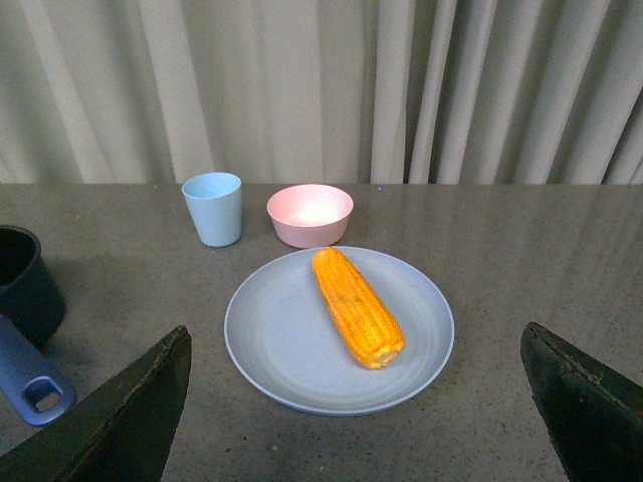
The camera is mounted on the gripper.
Seen from the camera, of pixel x=264, y=125 and pixel x=349, y=268 the further one is pixel x=264, y=125.
A string stretched from pixel x=199, y=378 to pixel x=424, y=366 would measure 8.2 inches.
The 3D distance between pixel x=386, y=127 and pixel x=80, y=25 comes to 18.8 inches.
Comparing how far pixel x=386, y=127 and pixel x=199, y=378 are from the camera, the nearer is pixel x=199, y=378.
Between pixel x=424, y=366 and pixel x=80, y=25, the more distant from the lens is pixel x=80, y=25.
Pixel x=628, y=265 appears at a camera distance of 20.3 inches.
As the crow flies, pixel x=264, y=125 to pixel x=628, y=265 is 22.4 inches.
